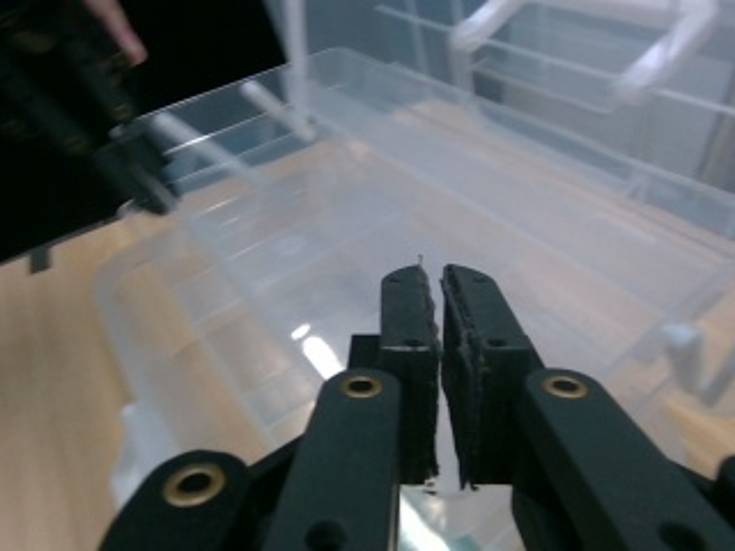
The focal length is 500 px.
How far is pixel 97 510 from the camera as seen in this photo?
318mm

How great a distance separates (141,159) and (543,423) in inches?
9.33

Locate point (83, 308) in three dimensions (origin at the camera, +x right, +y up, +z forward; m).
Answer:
(-0.259, -0.031, 0.466)

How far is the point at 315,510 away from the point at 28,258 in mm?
605

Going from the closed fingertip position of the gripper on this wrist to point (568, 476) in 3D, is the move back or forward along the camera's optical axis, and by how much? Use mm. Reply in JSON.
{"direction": "back", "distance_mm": 57}

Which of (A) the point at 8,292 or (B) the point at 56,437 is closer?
(B) the point at 56,437

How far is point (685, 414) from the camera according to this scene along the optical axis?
0.315 meters

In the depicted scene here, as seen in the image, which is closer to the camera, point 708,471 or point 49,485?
point 708,471

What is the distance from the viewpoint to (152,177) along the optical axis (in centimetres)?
24.9

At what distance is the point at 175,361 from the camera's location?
39.9cm

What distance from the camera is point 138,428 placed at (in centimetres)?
24.4

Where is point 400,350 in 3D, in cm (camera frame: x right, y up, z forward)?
(0.5, -1.2, 7.8)

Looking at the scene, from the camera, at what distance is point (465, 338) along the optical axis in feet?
0.272

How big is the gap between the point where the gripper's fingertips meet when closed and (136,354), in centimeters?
21.6

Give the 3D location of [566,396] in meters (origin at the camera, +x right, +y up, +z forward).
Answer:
(0.028, -0.017, 0.068)

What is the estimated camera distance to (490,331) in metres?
0.081

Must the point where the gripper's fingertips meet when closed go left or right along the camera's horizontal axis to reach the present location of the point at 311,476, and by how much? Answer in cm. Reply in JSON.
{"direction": "left", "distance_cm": 2.0}

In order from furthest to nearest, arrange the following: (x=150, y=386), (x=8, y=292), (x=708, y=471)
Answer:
(x=8, y=292) > (x=708, y=471) > (x=150, y=386)

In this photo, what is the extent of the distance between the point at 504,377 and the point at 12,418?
1.403ft

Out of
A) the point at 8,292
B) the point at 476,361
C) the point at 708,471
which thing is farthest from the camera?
the point at 8,292

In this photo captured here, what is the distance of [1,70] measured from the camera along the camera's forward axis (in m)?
0.216

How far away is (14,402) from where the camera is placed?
392mm

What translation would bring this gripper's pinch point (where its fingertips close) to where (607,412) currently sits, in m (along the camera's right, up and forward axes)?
(0.017, -0.009, -0.048)

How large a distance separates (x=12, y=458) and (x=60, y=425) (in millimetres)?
33

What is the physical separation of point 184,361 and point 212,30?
0.702 m

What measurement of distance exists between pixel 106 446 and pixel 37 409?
76 mm
